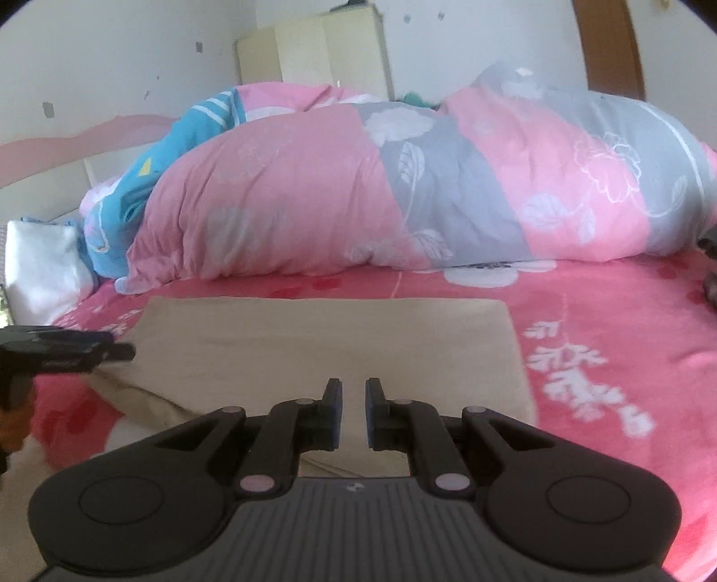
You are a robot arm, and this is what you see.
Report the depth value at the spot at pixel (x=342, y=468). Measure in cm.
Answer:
roughly 17.2 cm
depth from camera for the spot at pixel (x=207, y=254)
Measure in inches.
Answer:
roughly 20.4 in
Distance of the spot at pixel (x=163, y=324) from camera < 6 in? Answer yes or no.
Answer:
no
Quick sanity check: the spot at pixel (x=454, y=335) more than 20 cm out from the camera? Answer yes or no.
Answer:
yes
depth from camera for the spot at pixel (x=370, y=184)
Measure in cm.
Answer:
roughly 42.1 cm
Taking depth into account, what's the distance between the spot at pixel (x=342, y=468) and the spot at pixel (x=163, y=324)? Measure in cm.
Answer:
roughly 32.5 cm
